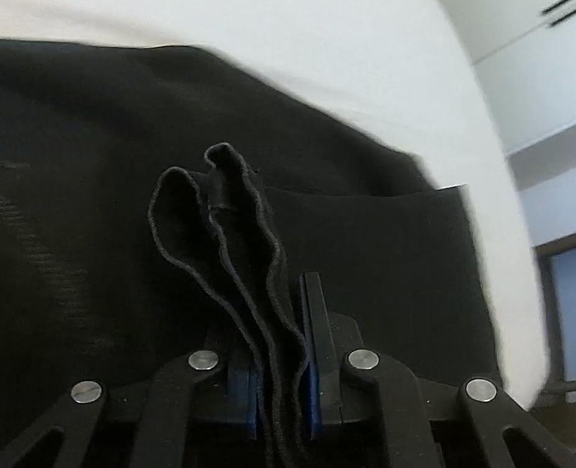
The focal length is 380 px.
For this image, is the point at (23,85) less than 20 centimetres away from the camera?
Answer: yes
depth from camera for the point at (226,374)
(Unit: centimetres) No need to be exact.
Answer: 8 centimetres
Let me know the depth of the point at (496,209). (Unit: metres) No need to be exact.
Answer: 0.47 metres
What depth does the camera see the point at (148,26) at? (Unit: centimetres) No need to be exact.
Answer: 20 centimetres
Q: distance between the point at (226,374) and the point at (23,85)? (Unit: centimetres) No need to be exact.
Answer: 15 centimetres
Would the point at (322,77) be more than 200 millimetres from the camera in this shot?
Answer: yes
